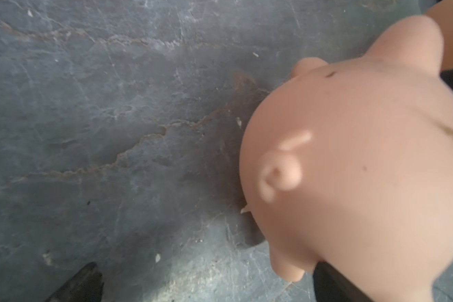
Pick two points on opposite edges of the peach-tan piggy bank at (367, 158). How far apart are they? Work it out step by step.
Real size ≈ 11.0 cm
Edges: (325, 260), (427, 17)
Apparent size = sqrt((427 - 325)^2 + (260 - 17)^2) = 264 px
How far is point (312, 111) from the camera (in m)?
0.090
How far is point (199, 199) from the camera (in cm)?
13.7
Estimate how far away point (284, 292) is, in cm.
16.3
